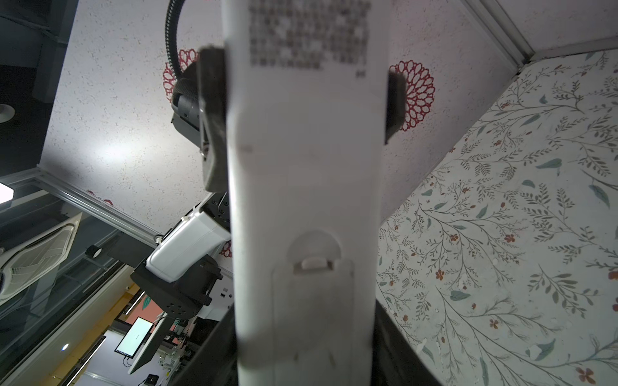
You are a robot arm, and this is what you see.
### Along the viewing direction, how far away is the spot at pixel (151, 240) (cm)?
72

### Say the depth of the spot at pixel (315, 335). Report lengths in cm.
7

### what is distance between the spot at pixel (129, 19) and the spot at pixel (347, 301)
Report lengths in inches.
30

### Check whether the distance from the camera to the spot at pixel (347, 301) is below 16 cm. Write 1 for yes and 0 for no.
1

